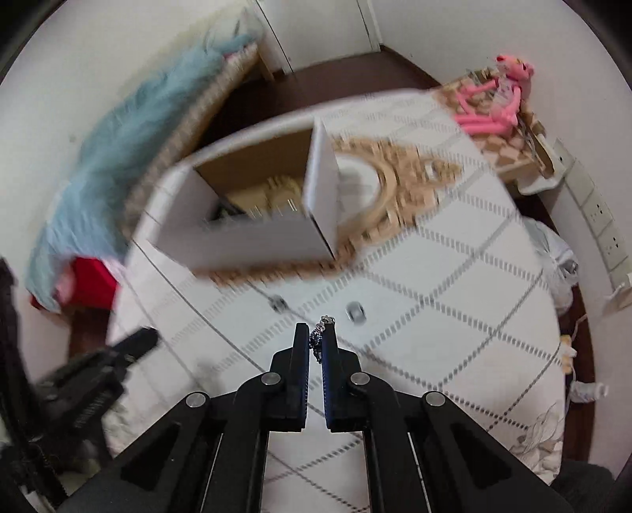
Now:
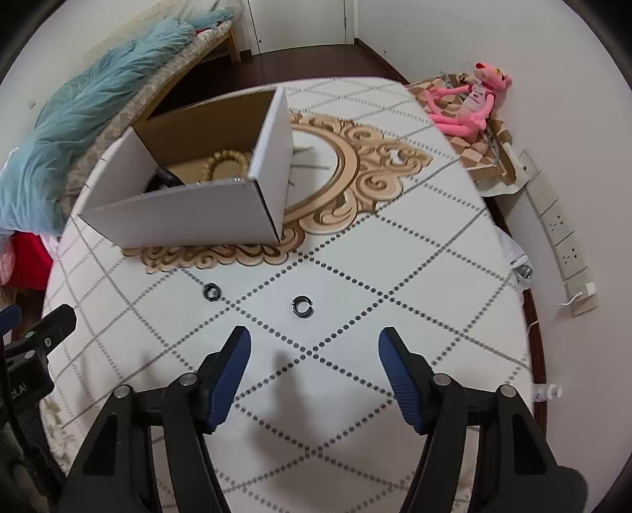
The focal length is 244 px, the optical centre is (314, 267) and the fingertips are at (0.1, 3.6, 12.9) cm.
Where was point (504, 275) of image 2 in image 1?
[536, 275]
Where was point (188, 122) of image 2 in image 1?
[241, 157]
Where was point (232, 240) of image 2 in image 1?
[293, 260]
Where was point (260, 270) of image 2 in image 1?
[318, 282]
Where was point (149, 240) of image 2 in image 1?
[218, 263]
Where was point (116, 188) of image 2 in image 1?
[182, 219]
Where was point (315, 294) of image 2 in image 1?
[366, 301]
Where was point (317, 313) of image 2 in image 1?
[369, 317]
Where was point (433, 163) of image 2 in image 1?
[464, 172]
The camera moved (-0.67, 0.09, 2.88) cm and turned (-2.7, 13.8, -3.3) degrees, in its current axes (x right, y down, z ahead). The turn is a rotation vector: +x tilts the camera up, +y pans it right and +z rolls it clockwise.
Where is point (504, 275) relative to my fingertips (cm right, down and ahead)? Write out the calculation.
In image 1: (536, 275)
Lens distortion: too large to triangulate
Depth ≈ 15.5 cm
Right of the camera ≈ 15.6 cm
Down from the camera ≈ 0.6 cm
From the fingertips = (right, down, depth) − fingertips = (15.6, 0.6, 15.5) − (0.1, 3.6, 12.9) = (15.5, -3.0, 2.6) cm
Is that point where the fingertips would close? no
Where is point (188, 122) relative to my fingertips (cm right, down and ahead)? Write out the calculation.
In image 1: (241, 157)
Lens distortion: too large to triangulate
Depth ≈ 18.8 cm
Right of the camera ≈ -12.6 cm
Down from the camera ≈ -14.6 cm
From the fingertips = (right, down, depth) − fingertips = (-12.6, -14.6, 18.8) − (0.1, 3.6, 12.9) = (-12.7, -18.2, 5.9) cm
Is that point where the fingertips would close? no
